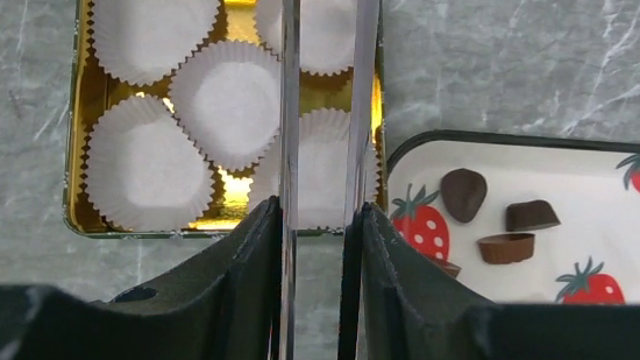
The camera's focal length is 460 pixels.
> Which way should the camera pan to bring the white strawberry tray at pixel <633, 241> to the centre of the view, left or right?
right
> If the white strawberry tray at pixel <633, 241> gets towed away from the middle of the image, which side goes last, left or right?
left
